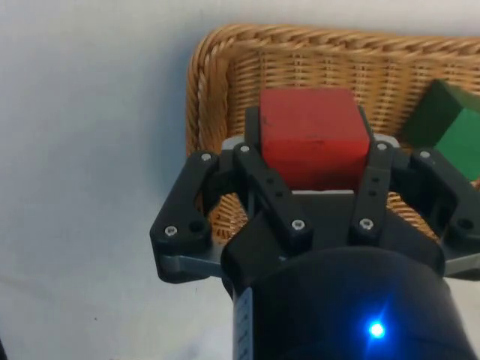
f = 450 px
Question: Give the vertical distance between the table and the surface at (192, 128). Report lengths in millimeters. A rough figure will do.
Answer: Around 64 mm.

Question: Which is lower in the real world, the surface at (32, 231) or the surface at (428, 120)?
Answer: The surface at (32, 231).

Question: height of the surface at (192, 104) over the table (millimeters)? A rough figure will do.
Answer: Around 64 mm.

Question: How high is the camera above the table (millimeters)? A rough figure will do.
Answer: Around 339 mm.

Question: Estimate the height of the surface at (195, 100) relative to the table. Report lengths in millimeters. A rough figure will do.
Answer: Around 65 mm.

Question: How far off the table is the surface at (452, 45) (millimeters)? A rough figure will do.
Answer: Around 59 mm.

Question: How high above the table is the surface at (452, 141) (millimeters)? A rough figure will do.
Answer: Around 69 mm.

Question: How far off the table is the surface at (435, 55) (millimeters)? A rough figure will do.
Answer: Around 60 mm.

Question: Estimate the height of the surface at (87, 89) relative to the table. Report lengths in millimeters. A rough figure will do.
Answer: Around 0 mm.

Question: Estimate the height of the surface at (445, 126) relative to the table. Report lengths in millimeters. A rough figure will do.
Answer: Around 63 mm.

